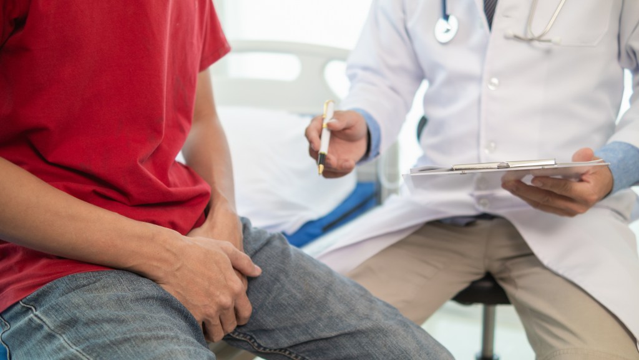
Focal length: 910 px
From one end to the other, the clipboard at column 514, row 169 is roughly 0.9 feet.
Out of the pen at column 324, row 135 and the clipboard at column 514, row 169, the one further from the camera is the pen.
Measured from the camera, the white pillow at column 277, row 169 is 7.0 feet away.
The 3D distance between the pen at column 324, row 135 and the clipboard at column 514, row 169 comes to 1.1 feet.
